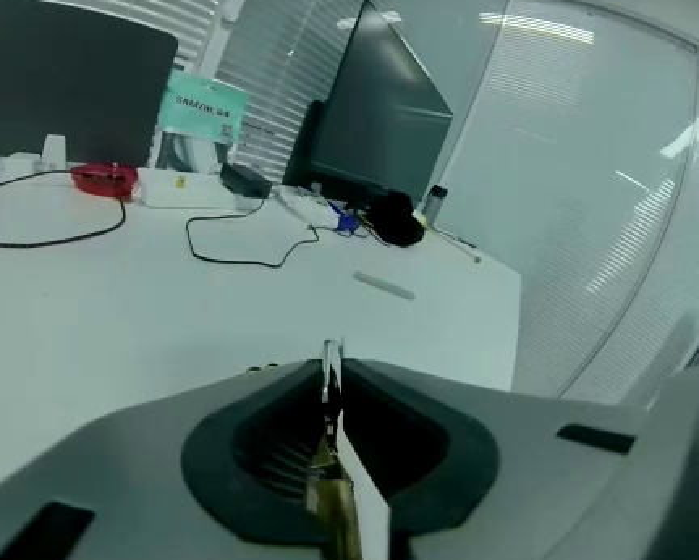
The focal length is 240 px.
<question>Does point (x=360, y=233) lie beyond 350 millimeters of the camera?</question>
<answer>Yes</answer>
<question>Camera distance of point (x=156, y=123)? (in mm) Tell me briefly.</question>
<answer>Somewhere near 283 millimeters.</answer>
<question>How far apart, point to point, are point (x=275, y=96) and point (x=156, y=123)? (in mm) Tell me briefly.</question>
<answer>274 millimeters or so.</answer>
